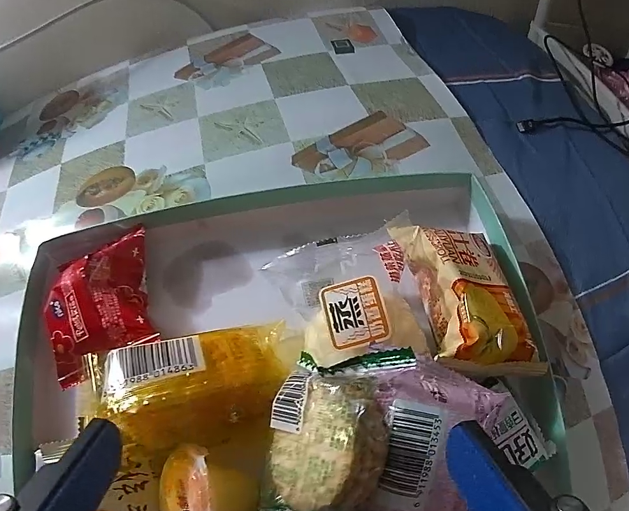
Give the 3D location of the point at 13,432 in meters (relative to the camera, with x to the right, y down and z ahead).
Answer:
(-0.167, 0.094, 0.154)

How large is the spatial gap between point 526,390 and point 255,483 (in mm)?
145

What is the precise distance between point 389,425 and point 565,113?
0.366m

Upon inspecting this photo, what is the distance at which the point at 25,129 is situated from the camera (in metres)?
0.333

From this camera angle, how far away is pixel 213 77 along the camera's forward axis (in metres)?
0.338

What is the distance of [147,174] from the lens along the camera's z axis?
27.9 cm

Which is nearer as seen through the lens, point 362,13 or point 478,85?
point 478,85

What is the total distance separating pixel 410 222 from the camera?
0.246 m

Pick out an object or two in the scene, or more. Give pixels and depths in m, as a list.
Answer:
- red pack [98,304]: 0.181 m
- shallow green-rimmed box [248,202]: 0.230 m
- pink pack [426,464]: 0.119 m
- orange jelly cup [187,499]: 0.135 m
- yellow pack [197,387]: 0.150 m
- round cracker pack [327,448]: 0.119 m

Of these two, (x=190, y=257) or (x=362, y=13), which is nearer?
(x=190, y=257)

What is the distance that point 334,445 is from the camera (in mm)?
117

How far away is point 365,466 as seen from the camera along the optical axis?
115 millimetres

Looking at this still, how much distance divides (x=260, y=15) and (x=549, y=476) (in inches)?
19.29

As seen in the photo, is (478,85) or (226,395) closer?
(226,395)

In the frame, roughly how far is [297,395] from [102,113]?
33.6 centimetres

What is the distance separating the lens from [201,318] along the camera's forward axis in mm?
217

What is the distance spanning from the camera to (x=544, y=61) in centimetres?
37.0

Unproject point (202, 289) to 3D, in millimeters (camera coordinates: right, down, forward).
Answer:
(-67, 20, 227)
